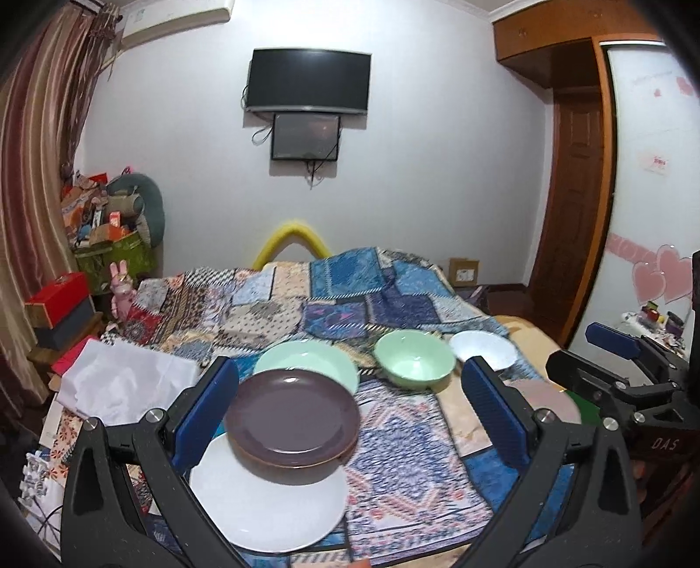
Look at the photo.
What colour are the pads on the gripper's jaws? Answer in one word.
Blue
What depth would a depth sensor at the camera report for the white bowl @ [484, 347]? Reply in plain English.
The distance between the lens and the white bowl @ [484, 347] is 0.525 m.
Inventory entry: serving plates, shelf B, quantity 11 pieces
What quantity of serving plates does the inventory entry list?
The entry lists 11 pieces.
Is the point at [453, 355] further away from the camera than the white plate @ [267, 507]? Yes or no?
Yes
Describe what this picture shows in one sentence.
A room with plates and bowls laid out on a patchwork cloth, with gripper jaws in the foreground and screens on the far wall.
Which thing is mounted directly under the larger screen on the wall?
A smaller screen is mounted under the larger one.
